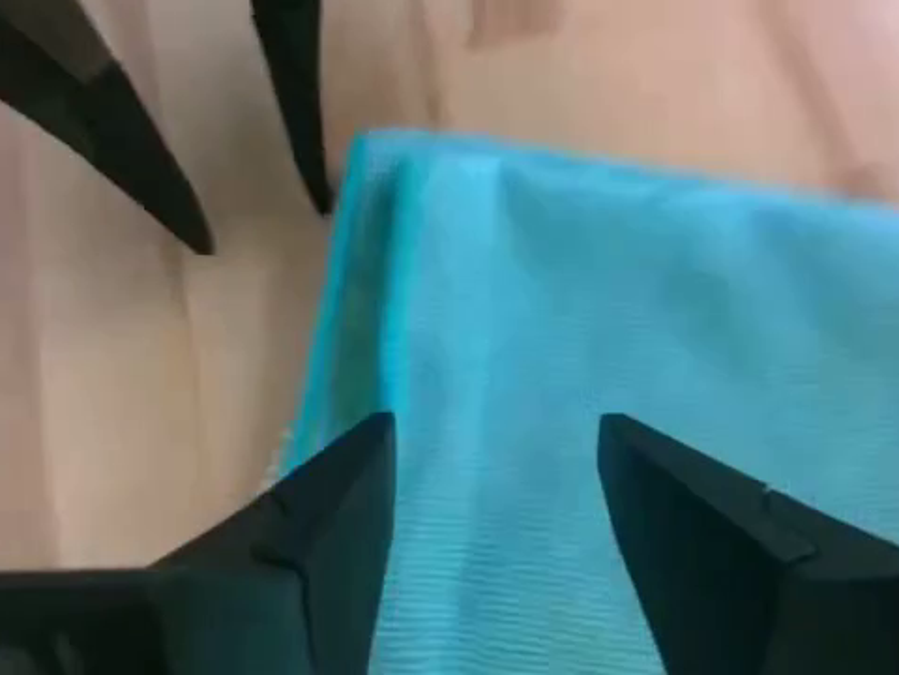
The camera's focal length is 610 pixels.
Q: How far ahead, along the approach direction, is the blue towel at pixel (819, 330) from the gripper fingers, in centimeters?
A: 5.3
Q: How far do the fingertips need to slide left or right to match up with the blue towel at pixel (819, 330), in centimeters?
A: 8.4 to the right
